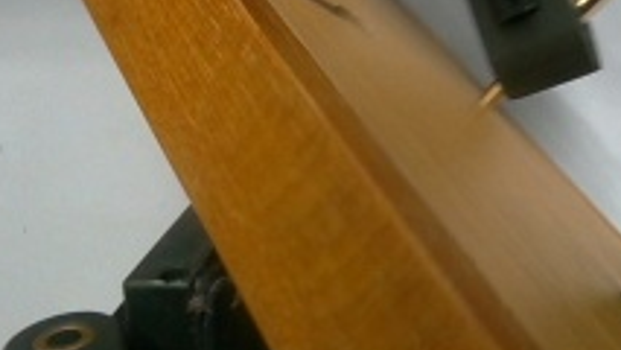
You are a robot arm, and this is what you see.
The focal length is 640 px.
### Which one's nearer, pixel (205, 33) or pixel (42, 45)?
pixel (205, 33)

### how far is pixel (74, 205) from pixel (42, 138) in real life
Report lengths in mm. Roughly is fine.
26 mm

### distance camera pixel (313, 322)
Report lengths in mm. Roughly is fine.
63 mm

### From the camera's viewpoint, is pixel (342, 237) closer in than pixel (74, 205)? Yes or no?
yes

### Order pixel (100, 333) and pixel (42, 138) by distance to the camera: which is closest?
pixel (100, 333)

